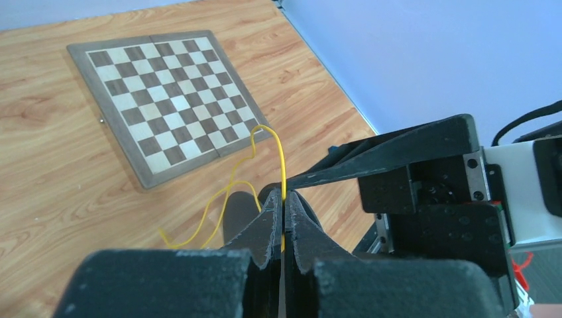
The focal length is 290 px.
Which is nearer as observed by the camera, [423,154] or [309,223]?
[309,223]

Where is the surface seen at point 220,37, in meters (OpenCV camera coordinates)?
(-0.160, -0.302, 0.693)

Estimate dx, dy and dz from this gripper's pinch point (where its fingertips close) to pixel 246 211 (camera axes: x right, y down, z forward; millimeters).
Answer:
(-76, 79, 404)

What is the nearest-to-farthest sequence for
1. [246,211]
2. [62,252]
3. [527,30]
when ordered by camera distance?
[62,252] < [246,211] < [527,30]

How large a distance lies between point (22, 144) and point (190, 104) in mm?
261

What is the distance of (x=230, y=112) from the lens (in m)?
0.595

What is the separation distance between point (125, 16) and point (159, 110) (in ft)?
0.792

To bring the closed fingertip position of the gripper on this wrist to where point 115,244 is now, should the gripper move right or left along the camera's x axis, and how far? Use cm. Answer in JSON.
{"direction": "left", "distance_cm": 25.7}

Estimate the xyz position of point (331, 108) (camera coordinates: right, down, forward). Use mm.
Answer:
(126, -148, 794)

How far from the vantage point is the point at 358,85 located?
90.2 cm

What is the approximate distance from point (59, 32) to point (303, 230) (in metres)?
0.641

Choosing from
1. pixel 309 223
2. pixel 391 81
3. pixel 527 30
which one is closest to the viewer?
pixel 309 223

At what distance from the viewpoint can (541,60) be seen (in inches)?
23.63

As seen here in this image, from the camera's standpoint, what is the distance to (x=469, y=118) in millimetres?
154

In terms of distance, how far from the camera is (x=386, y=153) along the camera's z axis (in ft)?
0.581

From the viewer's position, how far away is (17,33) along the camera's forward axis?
0.476 meters

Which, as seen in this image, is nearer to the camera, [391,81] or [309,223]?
[309,223]

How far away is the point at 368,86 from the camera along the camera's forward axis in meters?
0.882

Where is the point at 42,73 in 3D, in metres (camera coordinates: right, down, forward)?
(-0.405, -0.146, 0.471)

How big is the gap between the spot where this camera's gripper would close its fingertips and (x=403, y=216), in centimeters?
10.6

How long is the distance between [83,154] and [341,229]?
0.518 meters

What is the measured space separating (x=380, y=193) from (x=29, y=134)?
0.512 m

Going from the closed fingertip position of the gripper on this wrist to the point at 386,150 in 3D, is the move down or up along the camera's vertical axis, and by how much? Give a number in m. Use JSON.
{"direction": "up", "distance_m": 0.025}

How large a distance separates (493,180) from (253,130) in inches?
18.55

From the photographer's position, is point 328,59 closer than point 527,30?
No

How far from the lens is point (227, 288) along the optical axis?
0.032 meters

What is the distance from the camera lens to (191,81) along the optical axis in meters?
0.577
